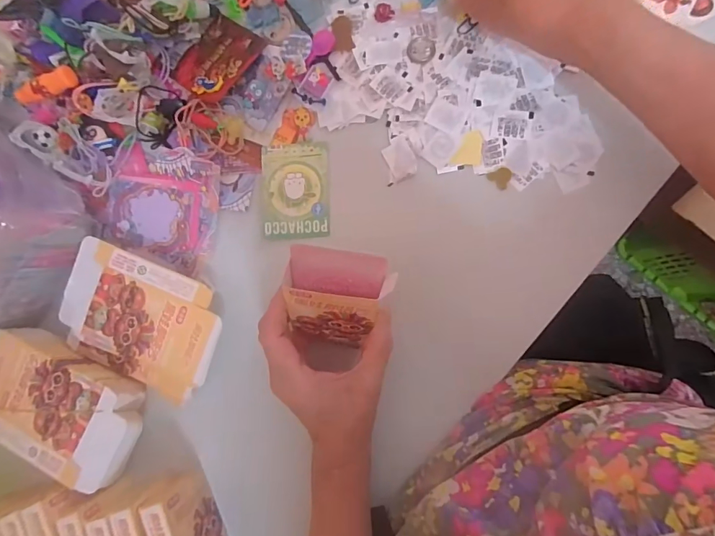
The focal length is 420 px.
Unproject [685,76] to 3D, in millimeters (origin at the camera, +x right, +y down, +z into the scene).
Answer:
(191, -112, 243)

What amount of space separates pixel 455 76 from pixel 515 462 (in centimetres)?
30.1

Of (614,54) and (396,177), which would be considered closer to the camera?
(614,54)

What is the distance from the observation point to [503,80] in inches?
13.50

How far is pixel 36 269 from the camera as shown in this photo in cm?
35.4

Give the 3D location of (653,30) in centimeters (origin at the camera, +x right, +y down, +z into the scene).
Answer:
(18.2, -14.6, 25.5)

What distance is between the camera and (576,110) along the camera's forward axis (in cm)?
34.2

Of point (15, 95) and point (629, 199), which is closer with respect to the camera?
point (629, 199)

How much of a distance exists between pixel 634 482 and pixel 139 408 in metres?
0.370

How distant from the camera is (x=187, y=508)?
33.9 cm

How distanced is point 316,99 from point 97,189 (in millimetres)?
221

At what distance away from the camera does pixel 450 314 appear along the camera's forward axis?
373 millimetres

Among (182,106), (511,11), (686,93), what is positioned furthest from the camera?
(182,106)

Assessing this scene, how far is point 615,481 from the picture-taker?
21.7 centimetres

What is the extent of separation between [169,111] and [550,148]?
337 millimetres

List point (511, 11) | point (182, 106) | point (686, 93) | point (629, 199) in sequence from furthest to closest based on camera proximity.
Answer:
1. point (182, 106)
2. point (629, 199)
3. point (511, 11)
4. point (686, 93)

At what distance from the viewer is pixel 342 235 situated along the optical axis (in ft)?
1.205

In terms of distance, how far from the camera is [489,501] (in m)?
0.277

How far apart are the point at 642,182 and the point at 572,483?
0.234 metres

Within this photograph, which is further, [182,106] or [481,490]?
[182,106]

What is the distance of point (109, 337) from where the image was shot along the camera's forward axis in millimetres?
361

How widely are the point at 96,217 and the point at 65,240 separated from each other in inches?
1.38

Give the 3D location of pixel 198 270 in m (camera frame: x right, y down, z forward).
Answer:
(-0.149, 0.002, 0.385)
